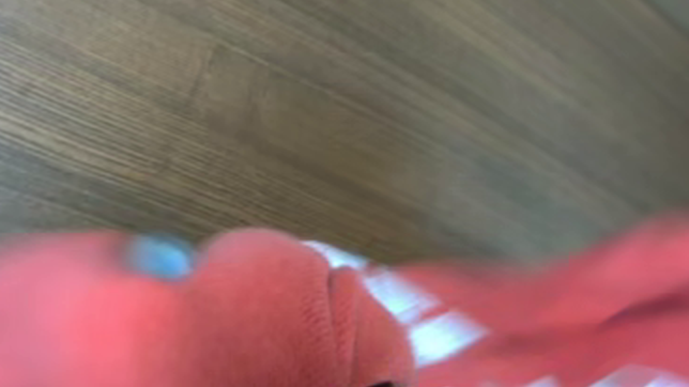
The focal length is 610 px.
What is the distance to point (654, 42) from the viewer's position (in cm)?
60.0

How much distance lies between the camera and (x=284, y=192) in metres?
0.350

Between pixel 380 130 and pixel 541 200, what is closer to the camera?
pixel 380 130

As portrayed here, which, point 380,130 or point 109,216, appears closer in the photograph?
point 109,216

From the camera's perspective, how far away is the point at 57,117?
0.291m

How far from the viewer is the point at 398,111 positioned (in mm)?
407

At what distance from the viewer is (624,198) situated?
0.520 m

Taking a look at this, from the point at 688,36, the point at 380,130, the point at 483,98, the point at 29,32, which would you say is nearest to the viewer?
the point at 29,32

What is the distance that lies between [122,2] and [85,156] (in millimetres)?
89

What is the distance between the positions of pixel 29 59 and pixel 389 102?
21.7 centimetres

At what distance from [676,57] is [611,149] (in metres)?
0.176

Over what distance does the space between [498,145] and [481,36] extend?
0.087 meters

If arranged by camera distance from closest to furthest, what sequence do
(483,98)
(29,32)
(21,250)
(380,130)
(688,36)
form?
(21,250)
(29,32)
(380,130)
(483,98)
(688,36)

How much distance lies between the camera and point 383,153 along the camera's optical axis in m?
0.393

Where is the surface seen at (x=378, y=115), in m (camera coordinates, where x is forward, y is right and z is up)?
(0.397, 0.022, 0.051)

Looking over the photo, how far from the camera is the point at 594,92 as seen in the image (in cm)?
52.9

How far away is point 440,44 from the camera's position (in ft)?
1.447

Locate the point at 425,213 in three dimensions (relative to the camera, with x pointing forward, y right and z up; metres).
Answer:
(0.402, 0.052, -0.012)

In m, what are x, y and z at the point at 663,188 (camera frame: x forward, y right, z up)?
(0.557, 0.288, 0.005)

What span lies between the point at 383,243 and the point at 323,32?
0.139 meters

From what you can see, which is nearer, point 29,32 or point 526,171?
point 29,32

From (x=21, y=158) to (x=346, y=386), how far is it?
253 millimetres

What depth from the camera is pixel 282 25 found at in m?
0.372
